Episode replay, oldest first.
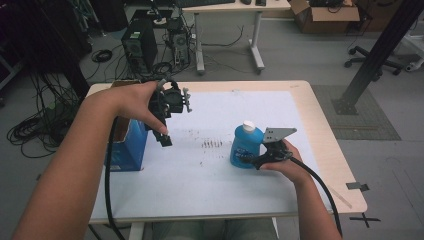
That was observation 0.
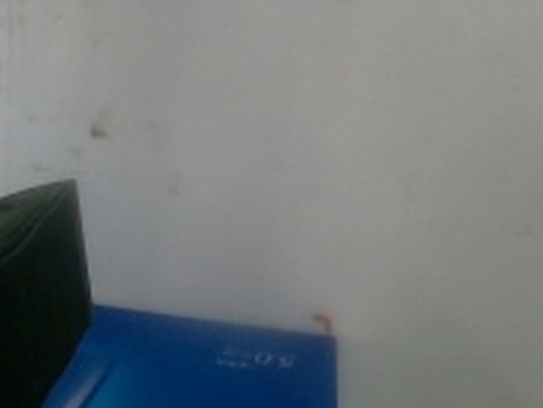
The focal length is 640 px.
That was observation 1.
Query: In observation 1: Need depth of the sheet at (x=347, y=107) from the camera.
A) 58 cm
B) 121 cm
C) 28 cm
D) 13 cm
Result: C)
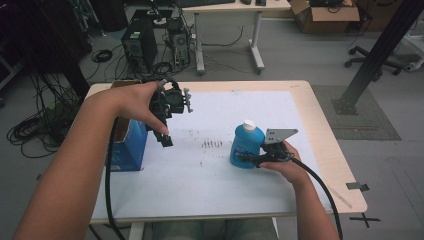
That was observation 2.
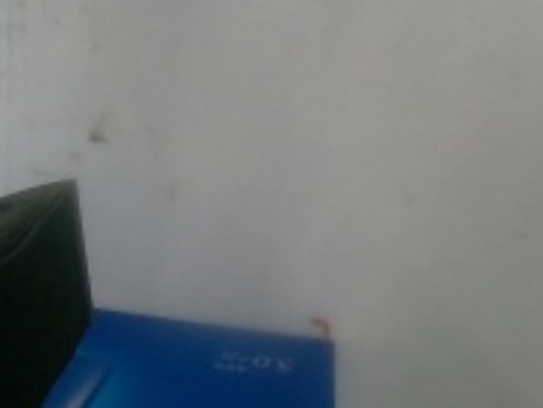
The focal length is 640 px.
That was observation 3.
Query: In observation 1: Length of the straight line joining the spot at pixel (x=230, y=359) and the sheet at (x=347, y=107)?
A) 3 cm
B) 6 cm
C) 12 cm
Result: C)
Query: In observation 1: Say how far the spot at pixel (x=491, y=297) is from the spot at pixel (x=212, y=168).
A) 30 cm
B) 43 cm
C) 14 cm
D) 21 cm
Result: C)
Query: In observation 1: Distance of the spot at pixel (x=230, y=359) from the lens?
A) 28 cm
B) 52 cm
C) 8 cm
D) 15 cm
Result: A)
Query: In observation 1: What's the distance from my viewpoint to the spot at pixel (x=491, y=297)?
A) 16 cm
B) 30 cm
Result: B)
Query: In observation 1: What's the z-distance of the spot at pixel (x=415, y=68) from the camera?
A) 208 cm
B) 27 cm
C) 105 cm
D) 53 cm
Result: B)
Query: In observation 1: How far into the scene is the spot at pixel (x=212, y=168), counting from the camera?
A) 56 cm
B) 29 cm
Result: B)
